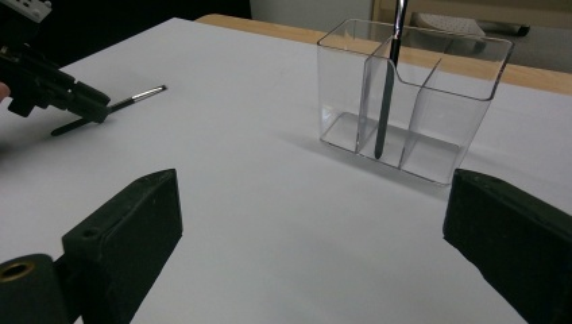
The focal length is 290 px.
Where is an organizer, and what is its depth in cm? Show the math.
Pixel: (425, 147)
Endpoints: (318, 90), (484, 113)
Size in the image = √((484 - 318)² + (113 - 90)²) = 168 px
Physical size ≈ 12.4 cm
Distance from the camera = focal length · physical size / size in the image = 290 · 12.4 / 168 = 21.4 cm
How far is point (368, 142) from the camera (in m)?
0.262
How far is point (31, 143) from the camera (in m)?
0.344
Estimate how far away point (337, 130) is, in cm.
27.5
